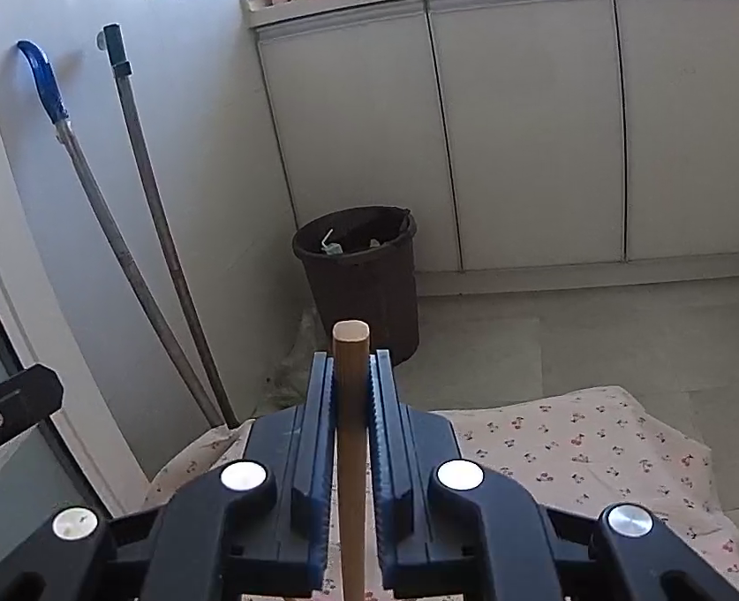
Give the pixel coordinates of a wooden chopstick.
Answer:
[350,501]

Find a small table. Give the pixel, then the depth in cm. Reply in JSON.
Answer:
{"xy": [608, 431], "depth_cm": 56.0}

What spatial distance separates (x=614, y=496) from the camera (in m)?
0.483

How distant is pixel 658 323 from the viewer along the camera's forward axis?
1126 millimetres

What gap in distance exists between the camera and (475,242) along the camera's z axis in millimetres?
1273

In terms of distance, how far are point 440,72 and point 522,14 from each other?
0.219 m

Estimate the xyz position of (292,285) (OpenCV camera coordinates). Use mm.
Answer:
(-185, -36, 1310)

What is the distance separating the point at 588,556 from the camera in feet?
0.228

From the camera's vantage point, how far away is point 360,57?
1098 millimetres

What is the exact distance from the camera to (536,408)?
621 mm

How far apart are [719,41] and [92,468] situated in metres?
1.323

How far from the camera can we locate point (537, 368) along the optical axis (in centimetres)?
109.3

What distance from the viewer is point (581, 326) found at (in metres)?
1.182

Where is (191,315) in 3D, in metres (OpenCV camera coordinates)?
(-0.262, 0.025, 0.775)

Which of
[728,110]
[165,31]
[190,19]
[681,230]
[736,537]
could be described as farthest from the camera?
[681,230]

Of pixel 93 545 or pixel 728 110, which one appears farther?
pixel 728 110

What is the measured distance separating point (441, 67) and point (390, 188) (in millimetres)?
308

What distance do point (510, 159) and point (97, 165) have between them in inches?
33.27

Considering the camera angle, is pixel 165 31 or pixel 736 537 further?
pixel 165 31
